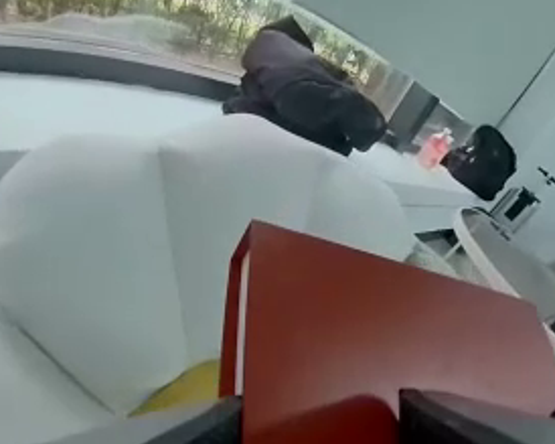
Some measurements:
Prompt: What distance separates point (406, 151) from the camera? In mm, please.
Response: 1307 millimeters

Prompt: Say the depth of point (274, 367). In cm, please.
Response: 10.2 centimeters

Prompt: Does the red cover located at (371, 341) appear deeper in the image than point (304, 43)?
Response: no

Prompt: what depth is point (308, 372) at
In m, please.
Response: 0.103 meters

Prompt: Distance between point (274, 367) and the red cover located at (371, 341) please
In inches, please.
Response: 1.6 inches

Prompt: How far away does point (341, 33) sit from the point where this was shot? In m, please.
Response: 0.704 meters

